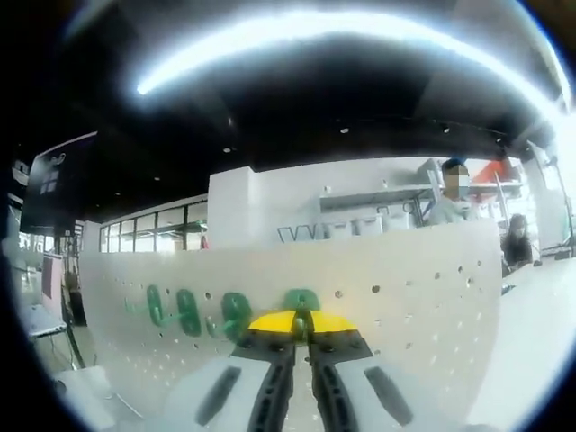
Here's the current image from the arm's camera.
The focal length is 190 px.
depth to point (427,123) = 6.4 ft
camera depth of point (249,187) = 8.8 ft
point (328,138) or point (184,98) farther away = point (328,138)
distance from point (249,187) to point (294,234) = 3.1 ft
